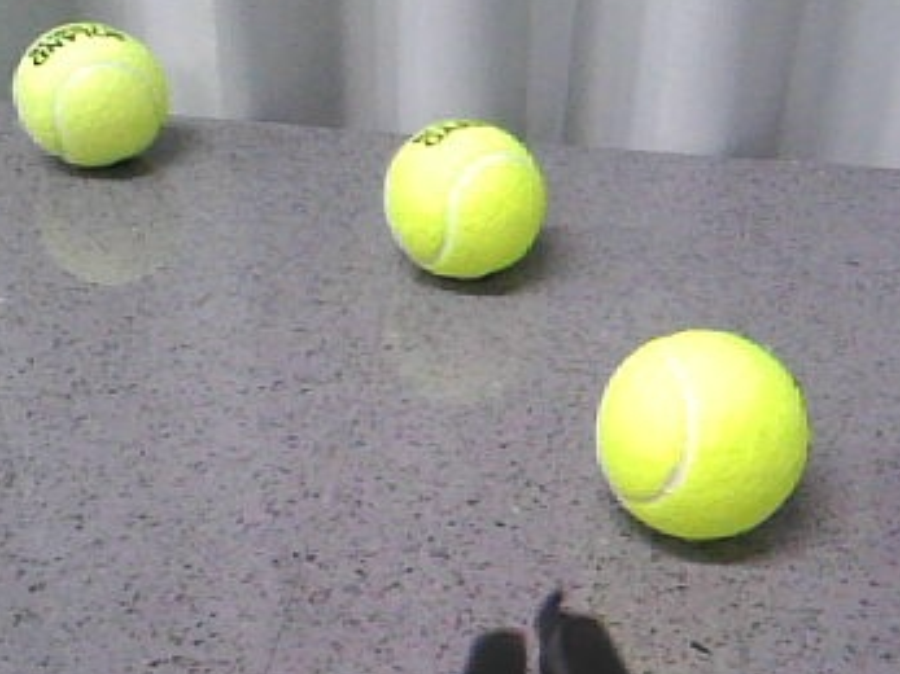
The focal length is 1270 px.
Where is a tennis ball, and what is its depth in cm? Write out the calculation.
Pixel: (701, 418)
Edges: (597, 434), (807, 434)
Span in pixels = 807 - 597 = 210 px
True span: about 6.4 cm
Distance from the camera = focal length * true span / span in pixels = 1270 * 6.4 / 210 = 38.7 cm
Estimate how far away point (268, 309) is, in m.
0.521
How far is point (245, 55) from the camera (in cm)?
66.6
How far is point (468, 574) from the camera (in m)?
0.393
